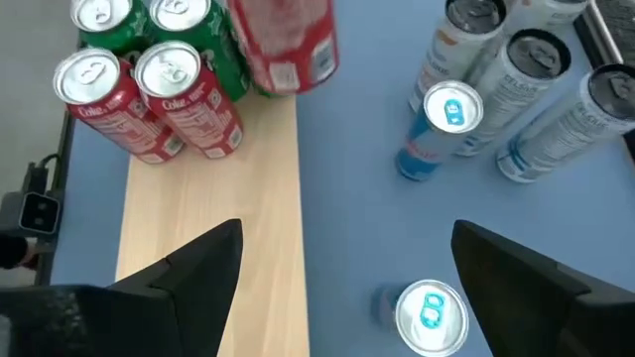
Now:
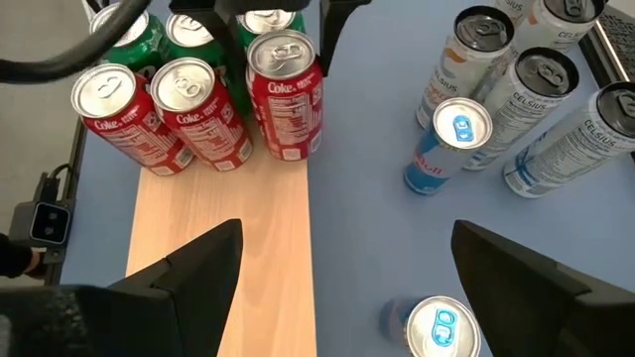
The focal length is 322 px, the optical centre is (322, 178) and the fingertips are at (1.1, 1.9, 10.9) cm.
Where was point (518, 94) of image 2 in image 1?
[509, 77]
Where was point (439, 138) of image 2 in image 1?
[429, 122]
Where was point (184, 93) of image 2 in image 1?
[169, 79]
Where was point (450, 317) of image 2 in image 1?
[439, 300]
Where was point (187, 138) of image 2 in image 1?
[174, 124]
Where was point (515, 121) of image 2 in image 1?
[506, 104]
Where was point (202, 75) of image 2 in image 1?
[188, 60]
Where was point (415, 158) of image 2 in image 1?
[406, 143]
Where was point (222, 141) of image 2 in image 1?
[211, 127]
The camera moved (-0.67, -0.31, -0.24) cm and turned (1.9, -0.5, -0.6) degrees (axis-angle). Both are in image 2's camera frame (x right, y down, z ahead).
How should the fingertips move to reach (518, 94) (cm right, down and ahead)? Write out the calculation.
Same point in image 1: (509, 77)
Lens distortion: small
With the camera's turn undone = (509, 77) rotated by (-1.9, 0.5, 0.6) degrees = (512, 90)
Disparity in x = 512 - 518 = -6 px, too small to triangulate
Depth ≈ 27.9 cm
Right of the camera ≈ 17.2 cm
Down from the camera ≈ -7.4 cm
Offset = (right, down, depth) - fingertips = (17.2, -7.4, 27.9) - (1.1, 1.9, 10.9) = (16.1, -9.3, 17.0) cm
Would closing now pinch that exact spot? no
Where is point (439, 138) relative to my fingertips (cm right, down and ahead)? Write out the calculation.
Same point in image 1: (429, 122)
Lens distortion: small
With the camera's turn undone = (429, 122) rotated by (-1.9, 0.5, 0.6) degrees = (432, 134)
Disparity in x = 432 - 439 = -7 px, too small to triangulate
Depth ≈ 28.5 cm
Right of the camera = (x - centre x) × depth / focal length = (439 - 322) × 28.5 / 322 = 10.4 cm
Down from the camera = (y - centre y) × depth / focal length = (138 - 178) × 28.5 / 322 = -3.5 cm
Offset = (right, down, depth) - fingertips = (10.4, -3.5, 28.5) - (1.1, 1.9, 10.9) = (9.3, -5.4, 17.6) cm
Would closing now pinch that exact spot? no
